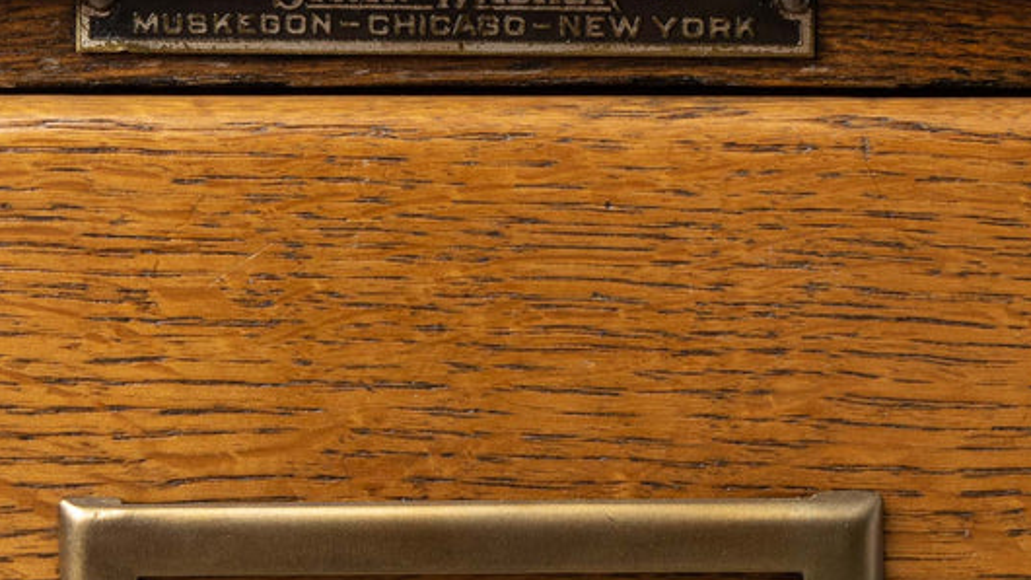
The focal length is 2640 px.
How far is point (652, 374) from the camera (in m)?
0.281
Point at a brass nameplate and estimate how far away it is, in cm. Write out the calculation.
Location: (450, 10)
Edges: (76, 10), (812, 16)
Size in the image = sqrt((812 - 76)^2 + (16 - 10)^2) = 736 px
True size: about 8.0 cm
Depth = focal length * true size / size in the image = 2640 * 8.0 / 736 = 28.7 cm
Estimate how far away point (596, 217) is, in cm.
28.1
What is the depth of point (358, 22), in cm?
28.8
